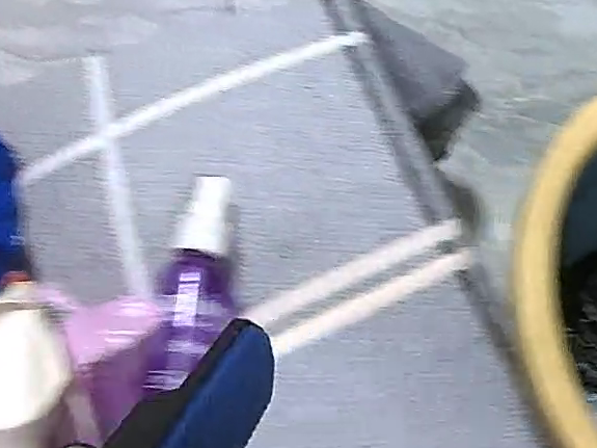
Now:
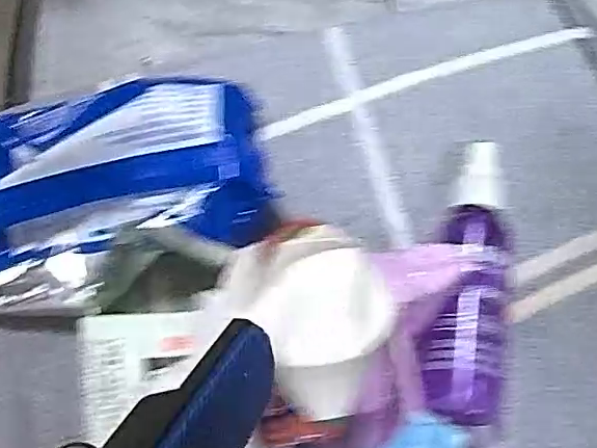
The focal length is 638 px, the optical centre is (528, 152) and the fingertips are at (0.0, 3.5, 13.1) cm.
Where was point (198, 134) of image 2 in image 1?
out of view
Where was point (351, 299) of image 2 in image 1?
[27, 363]
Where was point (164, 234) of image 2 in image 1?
out of view
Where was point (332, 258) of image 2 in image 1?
[15, 320]
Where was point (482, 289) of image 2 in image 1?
[189, 343]
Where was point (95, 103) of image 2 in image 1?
out of view
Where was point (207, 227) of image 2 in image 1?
out of view
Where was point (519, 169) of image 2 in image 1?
[266, 201]
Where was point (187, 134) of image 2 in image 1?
out of view
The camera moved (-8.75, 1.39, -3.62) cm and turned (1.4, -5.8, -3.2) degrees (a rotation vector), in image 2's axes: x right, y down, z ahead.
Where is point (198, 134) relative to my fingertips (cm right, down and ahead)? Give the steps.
Same point in image 1: out of view, so can't triangulate
Depth by eye ≈ 24.1 cm
Right of the camera ≈ -13.8 cm
Down from the camera ≈ -0.8 cm
From the fingertips = (right, down, depth) − fingertips = (-13.8, -0.8, 24.1) − (0.0, 3.5, 13.1) = (-13.8, -4.3, 11.0) cm
Between the fingers? no
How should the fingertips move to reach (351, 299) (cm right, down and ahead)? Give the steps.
Same point in image 1: (27, 363)
Lens distortion: too large to triangulate
Depth by eye ≈ 19.2 cm
Right of the camera ≈ -5.6 cm
Down from the camera ≈ 4.6 cm
From the fingertips = (right, down, depth) − fingertips = (-5.6, 4.6, 19.2) − (0.0, 3.5, 13.1) = (-5.6, 1.1, 6.1) cm
Between the fingers? no
